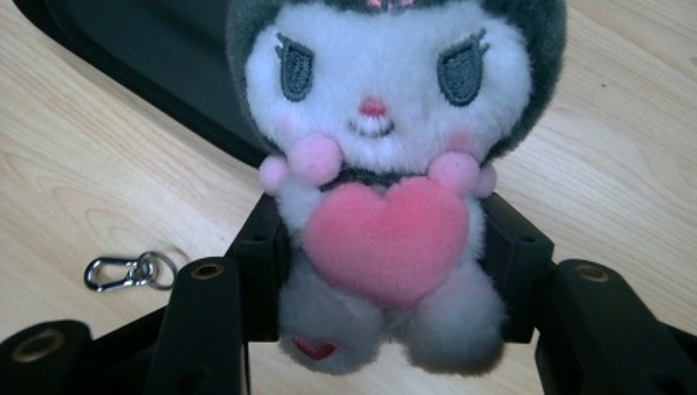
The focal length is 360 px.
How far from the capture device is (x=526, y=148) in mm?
219

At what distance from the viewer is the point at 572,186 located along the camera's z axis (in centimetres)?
21.6

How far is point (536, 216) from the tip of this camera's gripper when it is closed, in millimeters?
150

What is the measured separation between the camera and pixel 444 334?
6.9 centimetres

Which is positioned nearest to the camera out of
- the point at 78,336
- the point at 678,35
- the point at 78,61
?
the point at 78,336

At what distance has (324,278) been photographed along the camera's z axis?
0.241ft

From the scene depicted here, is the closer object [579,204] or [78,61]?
[579,204]

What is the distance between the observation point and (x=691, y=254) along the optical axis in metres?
0.209

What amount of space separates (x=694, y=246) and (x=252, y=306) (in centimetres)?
26.1

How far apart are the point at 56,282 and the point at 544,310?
30.0 centimetres

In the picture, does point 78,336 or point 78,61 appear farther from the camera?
point 78,61

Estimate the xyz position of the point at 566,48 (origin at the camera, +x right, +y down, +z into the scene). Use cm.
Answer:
(13.4, -9.1, 21.8)

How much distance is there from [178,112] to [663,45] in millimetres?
306

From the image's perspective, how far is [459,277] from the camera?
7.4 cm

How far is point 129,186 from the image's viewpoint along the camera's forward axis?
0.795ft

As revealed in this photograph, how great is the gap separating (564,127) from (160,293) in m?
0.281

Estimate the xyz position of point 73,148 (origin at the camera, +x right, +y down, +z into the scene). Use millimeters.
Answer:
(-191, -34, 247)

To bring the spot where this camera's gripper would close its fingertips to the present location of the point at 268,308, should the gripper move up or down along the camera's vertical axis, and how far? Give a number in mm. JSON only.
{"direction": "down", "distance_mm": 17}

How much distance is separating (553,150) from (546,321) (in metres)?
0.182

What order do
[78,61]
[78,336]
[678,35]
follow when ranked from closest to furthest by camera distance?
[78,336]
[678,35]
[78,61]

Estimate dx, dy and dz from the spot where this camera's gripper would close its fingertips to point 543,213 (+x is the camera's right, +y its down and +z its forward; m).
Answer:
(0.110, 0.003, 0.105)

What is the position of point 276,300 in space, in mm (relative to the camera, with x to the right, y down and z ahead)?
(-15, 22, 76)

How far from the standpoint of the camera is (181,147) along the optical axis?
0.786 ft

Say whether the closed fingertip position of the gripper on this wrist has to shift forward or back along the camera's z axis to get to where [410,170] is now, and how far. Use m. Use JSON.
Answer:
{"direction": "back", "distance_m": 0.039}

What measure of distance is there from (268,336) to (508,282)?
2.06 inches

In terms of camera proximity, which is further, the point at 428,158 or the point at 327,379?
the point at 327,379

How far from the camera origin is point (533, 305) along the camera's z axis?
7.4cm
